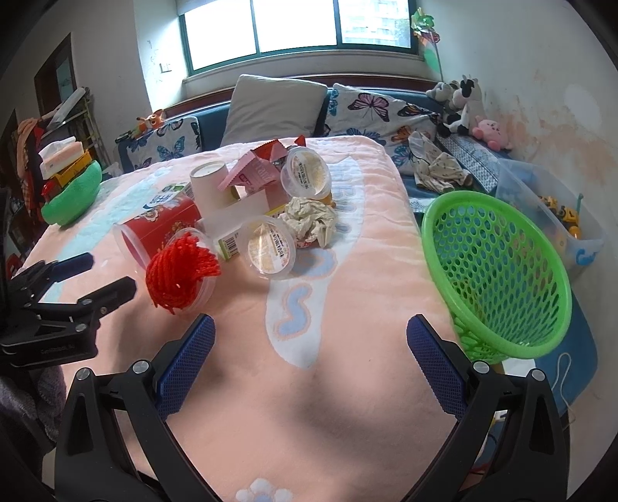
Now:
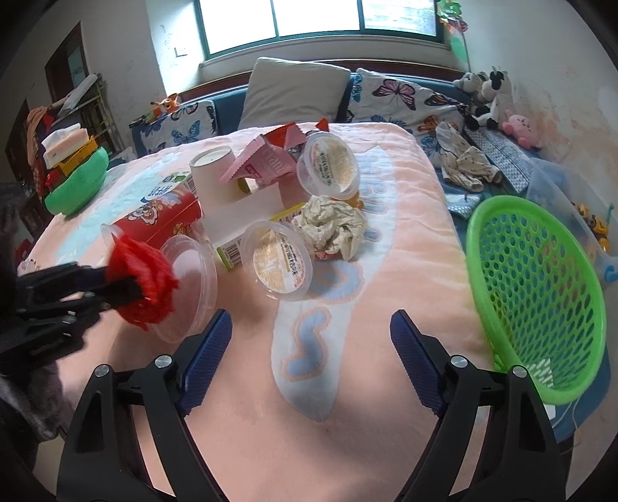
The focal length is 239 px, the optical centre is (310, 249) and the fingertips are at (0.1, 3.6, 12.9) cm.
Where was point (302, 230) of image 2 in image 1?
[286, 224]
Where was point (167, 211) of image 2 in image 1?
[168, 213]
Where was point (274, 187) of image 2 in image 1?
[261, 193]
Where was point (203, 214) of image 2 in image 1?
[202, 216]
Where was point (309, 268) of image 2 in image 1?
[293, 252]
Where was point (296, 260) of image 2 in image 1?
[282, 245]
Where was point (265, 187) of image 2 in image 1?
[255, 193]
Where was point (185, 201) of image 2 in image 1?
[184, 205]
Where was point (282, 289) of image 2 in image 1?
[272, 270]
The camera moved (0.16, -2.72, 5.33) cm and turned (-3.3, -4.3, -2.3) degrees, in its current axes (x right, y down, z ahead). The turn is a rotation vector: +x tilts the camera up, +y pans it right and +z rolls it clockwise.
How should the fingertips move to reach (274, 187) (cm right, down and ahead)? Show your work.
Same point in image 1: (261, 193)
Lens distortion: small
With the camera's turn undone = (261, 193) rotated by (3.3, 4.3, 2.3) degrees = (281, 177)
Shift in y = 177 - 187 = -10 px
Pixels from centre = 177 - 249 = -72 px
Depth = (focal length * move down - pixels from centre * move ahead) / shift = (239 * (-2.72) - (-72) * 5.33) / (-10) = (-650.08 - (-383.76)) / (-10) = -266.32 / (-10) = 26.6 cm
Right of the camera ≈ -4.2 cm
Down from the camera ≈ -7.1 cm
From the fingertips = (right, down, depth) - fingertips = (-4.2, -7.1, 26.6) - (0.1, 3.6, 12.9) = (-4.3, -10.7, 13.7) cm
Is that point where the fingertips would close? no
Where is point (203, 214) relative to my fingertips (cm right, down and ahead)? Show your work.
Same point in image 1: (202, 216)
Lens distortion: too large to triangulate
Depth by eye ≈ 27.6 cm
Right of the camera ≈ -13.5 cm
Down from the camera ≈ -4.3 cm
From the fingertips = (right, down, depth) - fingertips = (-13.5, -4.3, 27.6) - (0.1, 3.6, 12.9) = (-13.6, -7.9, 14.7) cm
Is that point where the fingertips would close? no
